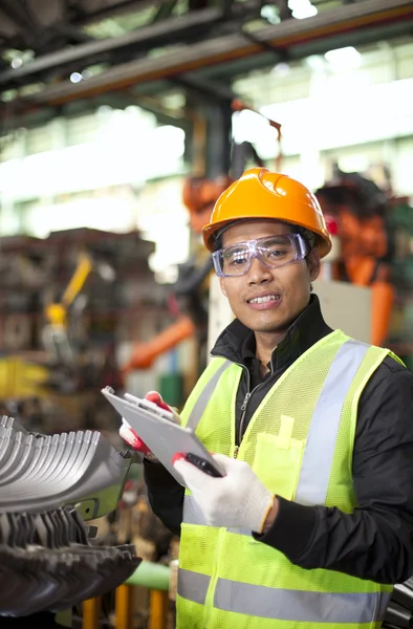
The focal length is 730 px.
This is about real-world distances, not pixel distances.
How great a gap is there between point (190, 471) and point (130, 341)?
259 inches

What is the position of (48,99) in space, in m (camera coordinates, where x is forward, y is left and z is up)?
(7.04, 1.52, 2.08)

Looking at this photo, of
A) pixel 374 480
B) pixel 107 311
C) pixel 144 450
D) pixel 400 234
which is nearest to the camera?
pixel 374 480

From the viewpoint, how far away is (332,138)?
7988 millimetres

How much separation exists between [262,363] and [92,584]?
877mm

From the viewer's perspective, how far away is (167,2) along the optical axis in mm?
6426

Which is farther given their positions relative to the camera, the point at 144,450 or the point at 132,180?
the point at 132,180

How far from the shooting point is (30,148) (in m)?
11.6

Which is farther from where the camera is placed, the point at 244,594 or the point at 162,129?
the point at 162,129

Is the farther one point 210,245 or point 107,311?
point 107,311

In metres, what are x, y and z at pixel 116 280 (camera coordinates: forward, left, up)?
(7.65, 0.94, 0.36)

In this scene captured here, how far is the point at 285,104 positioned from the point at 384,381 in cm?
705

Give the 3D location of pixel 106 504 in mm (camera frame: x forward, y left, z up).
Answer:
(1692, 232, -442)

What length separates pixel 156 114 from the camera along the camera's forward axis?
8672 millimetres

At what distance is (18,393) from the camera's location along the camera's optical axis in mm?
7770

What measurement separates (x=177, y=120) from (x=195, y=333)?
363 centimetres

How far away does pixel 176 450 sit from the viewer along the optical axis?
4.91 feet

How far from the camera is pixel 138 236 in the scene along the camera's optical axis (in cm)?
759

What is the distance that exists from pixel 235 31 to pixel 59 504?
4918 mm

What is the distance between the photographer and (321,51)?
6.53 meters

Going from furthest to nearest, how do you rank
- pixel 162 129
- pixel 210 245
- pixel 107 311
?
pixel 162 129 → pixel 107 311 → pixel 210 245

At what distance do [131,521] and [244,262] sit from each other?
2691 mm

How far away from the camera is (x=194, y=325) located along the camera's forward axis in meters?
5.84
